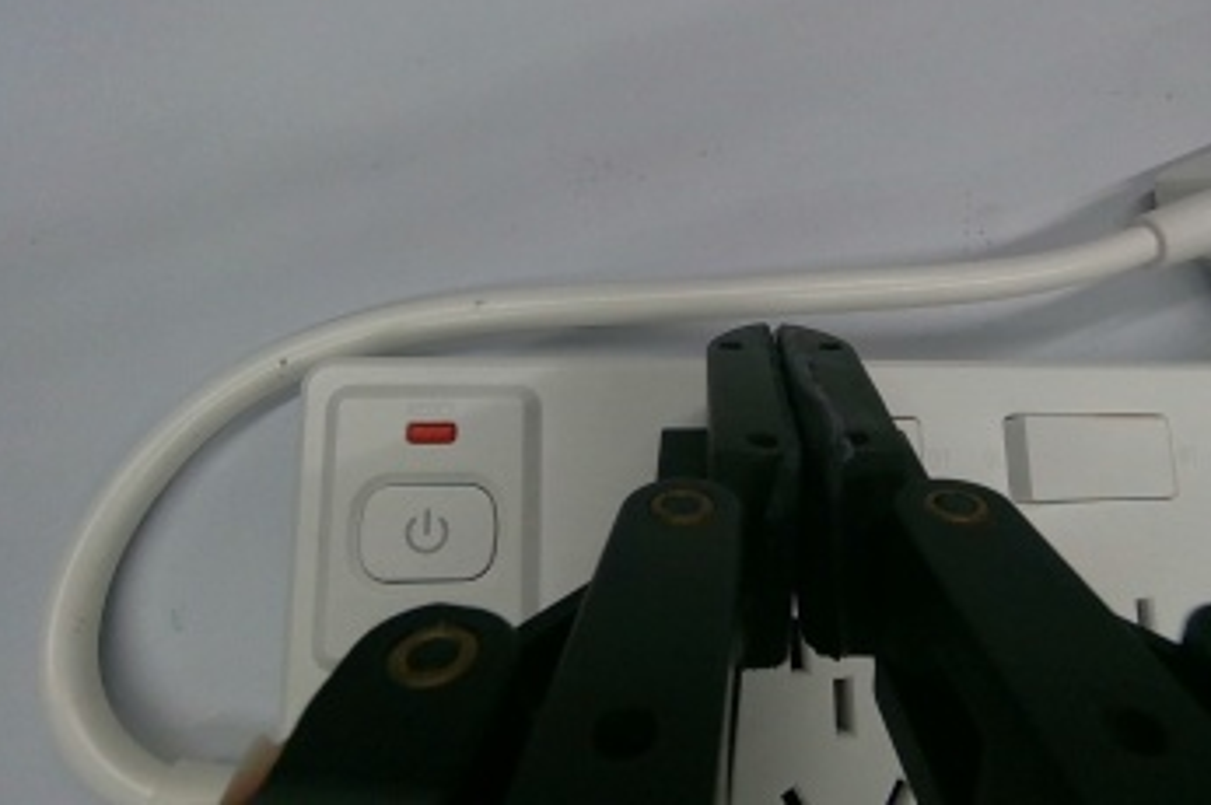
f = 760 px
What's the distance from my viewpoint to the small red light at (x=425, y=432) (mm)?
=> 106 mm.
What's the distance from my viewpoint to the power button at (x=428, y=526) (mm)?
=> 103 mm.
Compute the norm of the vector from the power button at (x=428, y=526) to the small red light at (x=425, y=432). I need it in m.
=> 0.013 m.
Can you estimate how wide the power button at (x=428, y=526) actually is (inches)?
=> 0.5 in.
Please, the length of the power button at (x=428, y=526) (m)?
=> 0.017 m.
